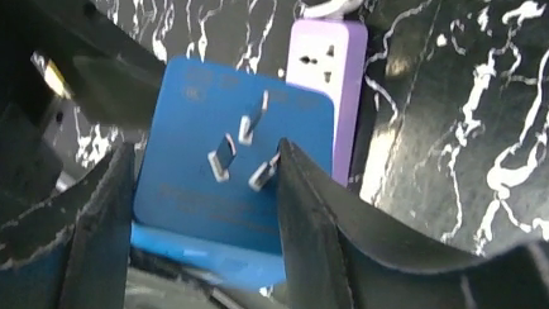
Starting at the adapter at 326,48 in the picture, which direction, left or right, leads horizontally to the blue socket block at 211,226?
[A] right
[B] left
[B]
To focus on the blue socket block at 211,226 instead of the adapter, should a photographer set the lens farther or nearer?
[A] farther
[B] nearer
[B]
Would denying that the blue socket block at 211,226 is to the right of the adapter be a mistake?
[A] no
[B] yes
[A]
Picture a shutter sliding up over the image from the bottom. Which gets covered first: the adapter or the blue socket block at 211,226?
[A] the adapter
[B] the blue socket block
[B]
